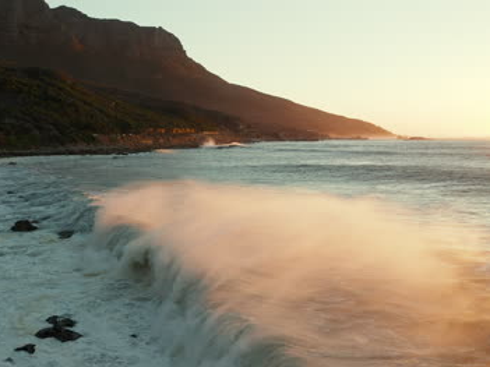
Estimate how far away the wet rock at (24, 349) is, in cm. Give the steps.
Endpoints: (14, 348), (35, 352)
Actual span ≈ 34.7 cm
Apparent span = √((35 - 14)² + (352 - 348)²) = 21 px
Focal length ≈ 510 px
Depth = focal length · actual span / apparent span = 510 · 34.7 / 21 = 842.7 cm
